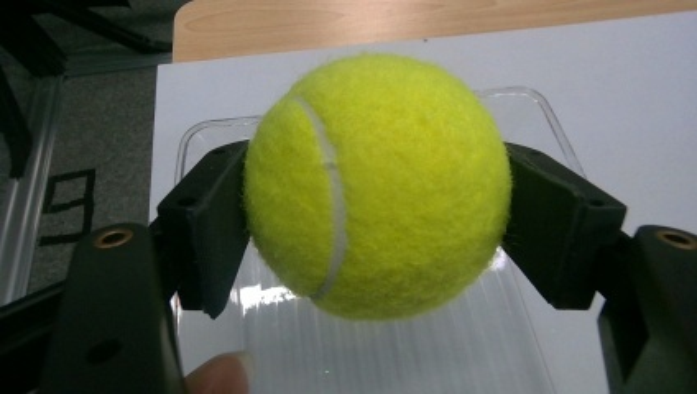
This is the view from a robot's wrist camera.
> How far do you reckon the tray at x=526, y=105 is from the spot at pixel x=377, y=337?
13.3 cm
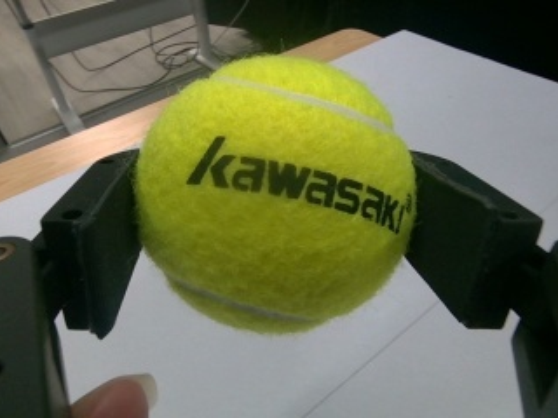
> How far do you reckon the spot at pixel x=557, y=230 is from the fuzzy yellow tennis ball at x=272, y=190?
32.2 cm
